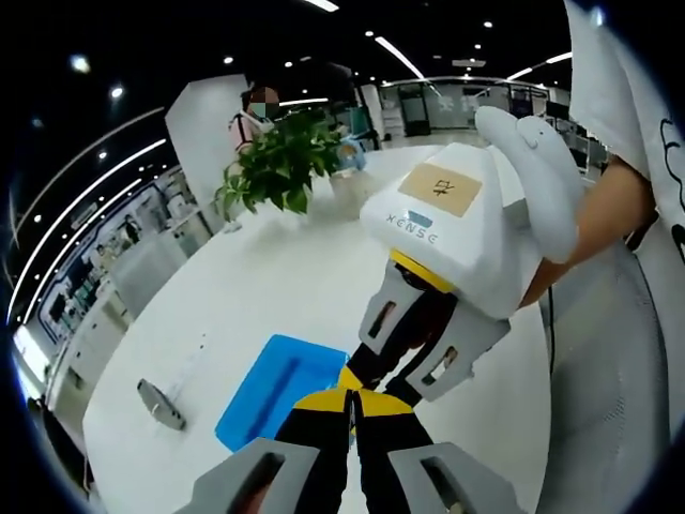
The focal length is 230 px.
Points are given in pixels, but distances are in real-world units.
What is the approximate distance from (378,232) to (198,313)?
58.6 cm

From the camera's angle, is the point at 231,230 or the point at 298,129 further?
the point at 231,230

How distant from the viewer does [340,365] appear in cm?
25.7

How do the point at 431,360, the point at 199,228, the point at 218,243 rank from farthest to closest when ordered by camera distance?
the point at 199,228, the point at 218,243, the point at 431,360

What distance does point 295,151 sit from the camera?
1.635ft

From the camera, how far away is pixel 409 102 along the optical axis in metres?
4.139

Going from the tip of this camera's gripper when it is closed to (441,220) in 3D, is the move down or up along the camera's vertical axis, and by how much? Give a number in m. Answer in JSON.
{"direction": "up", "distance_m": 0.075}

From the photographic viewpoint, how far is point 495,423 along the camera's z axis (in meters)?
0.172

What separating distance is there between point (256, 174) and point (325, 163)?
190mm

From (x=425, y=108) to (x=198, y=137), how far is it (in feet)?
15.927

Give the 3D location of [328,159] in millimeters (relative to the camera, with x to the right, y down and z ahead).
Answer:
(-66, -315, 552)

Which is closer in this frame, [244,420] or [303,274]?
[244,420]

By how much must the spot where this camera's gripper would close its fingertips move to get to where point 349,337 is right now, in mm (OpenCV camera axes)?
(-8, 35, 212)

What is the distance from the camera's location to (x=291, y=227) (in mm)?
701

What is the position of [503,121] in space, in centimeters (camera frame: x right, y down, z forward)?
(5.3, -5.4, 5.2)

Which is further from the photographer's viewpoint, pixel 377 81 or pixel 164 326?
pixel 377 81

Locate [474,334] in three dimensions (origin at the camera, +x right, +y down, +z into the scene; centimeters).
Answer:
(6.5, 3.2, 10.4)

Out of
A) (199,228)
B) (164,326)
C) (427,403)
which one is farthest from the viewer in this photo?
(199,228)

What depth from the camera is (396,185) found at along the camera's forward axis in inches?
2.97

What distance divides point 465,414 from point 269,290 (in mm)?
433

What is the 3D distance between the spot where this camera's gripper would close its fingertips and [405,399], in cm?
3.7

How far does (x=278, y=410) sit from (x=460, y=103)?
6.104 m

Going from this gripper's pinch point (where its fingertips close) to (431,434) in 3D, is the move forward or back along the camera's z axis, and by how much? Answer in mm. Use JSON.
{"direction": "forward", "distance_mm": 76}

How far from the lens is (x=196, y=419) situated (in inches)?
9.98

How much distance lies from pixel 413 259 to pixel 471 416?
0.232 meters

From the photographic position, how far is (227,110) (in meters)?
2.098

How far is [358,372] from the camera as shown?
5.72 inches
